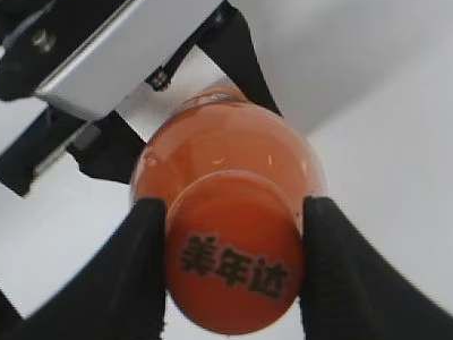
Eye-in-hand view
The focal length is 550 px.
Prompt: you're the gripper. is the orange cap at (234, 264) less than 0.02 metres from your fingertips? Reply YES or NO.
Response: YES

